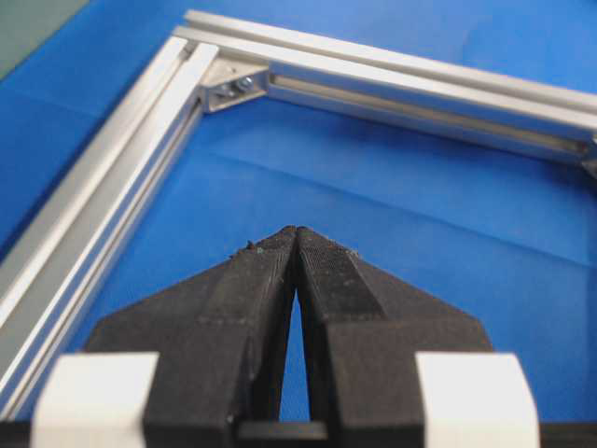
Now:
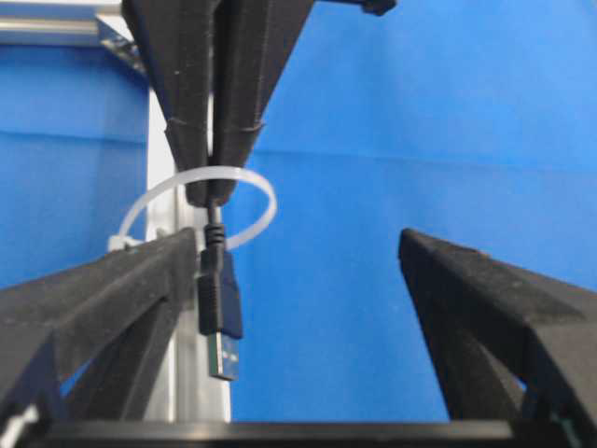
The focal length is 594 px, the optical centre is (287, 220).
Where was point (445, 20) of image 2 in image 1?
out of view
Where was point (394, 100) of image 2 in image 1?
out of view
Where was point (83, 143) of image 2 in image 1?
[572, 268]
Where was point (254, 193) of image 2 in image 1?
out of view
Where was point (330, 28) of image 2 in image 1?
out of view
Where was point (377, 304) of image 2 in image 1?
out of view
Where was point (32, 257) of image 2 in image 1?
[539, 382]
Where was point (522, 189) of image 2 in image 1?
out of view
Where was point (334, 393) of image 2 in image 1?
out of view
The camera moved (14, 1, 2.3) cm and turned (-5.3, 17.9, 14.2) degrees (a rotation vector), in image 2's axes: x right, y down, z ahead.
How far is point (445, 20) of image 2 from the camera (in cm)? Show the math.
Match in image 1: out of view, so can't triangulate
Depth by eye ≈ 39.6 cm
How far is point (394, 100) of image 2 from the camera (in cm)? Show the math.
Match in image 1: out of view, so can't triangulate
Depth by eye ≈ 34.1 cm
